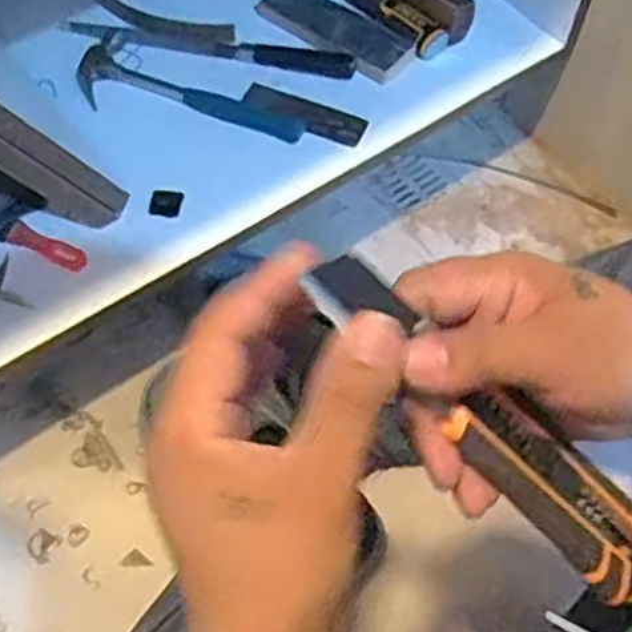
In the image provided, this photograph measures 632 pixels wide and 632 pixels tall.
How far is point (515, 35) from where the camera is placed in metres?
1.003

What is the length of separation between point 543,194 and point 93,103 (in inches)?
21.89

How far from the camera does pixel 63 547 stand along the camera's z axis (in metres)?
0.810

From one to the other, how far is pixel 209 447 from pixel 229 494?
18 millimetres

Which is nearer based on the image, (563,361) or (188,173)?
(563,361)

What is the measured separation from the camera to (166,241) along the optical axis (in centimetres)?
81.1

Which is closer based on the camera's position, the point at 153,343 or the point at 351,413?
the point at 351,413

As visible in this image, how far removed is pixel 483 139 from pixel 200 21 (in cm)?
39.3

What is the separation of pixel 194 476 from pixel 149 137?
2.148 ft

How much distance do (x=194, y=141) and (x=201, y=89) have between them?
0.220ft

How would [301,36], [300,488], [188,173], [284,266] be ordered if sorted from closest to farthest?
[300,488] → [284,266] → [188,173] → [301,36]

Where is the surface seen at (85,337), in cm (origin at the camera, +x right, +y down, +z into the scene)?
(-24.6, 2.3, 89.0)

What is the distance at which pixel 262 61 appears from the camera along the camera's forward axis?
0.921 meters

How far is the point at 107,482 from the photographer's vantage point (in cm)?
84.4

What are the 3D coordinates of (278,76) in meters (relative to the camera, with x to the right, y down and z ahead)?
(-0.040, -0.258, 0.913)

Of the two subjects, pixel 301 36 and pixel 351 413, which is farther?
pixel 301 36

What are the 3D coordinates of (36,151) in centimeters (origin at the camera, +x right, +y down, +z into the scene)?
(-22.9, -13.5, 68.8)

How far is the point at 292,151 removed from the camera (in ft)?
2.843

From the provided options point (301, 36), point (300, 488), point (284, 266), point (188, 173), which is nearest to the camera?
point (300, 488)

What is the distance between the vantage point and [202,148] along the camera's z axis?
863 mm

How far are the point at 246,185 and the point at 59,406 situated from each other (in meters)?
0.308

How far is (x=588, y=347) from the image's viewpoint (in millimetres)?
313

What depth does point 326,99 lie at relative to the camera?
0.904 meters
